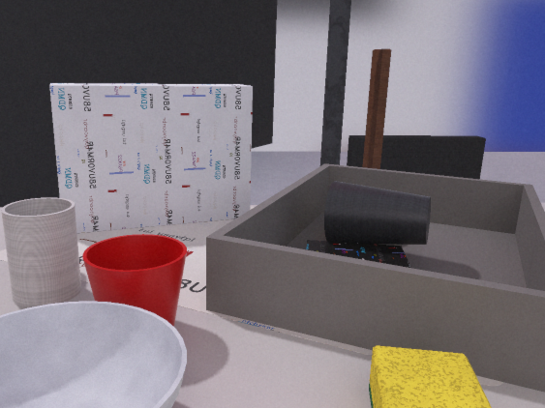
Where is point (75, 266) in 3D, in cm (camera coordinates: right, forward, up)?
(-19.8, 48.5, -6.3)

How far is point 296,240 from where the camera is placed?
666 millimetres

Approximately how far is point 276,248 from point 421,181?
15.59 inches

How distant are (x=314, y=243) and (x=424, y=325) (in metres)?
0.219

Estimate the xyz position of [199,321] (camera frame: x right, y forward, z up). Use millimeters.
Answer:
(-67, 455, -109)

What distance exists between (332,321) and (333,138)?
4.959ft

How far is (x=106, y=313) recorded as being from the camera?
36.4cm

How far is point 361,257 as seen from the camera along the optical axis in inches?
22.03

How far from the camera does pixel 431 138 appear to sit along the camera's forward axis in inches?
100.67

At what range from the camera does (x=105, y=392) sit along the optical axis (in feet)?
1.123

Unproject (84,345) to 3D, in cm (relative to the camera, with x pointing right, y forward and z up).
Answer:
(-13.9, 36.0, -10.5)

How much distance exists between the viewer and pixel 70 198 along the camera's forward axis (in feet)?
2.142

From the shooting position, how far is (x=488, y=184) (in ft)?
2.363

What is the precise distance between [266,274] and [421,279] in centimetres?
13.1

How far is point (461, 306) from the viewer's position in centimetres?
38.4

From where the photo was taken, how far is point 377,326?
0.413m
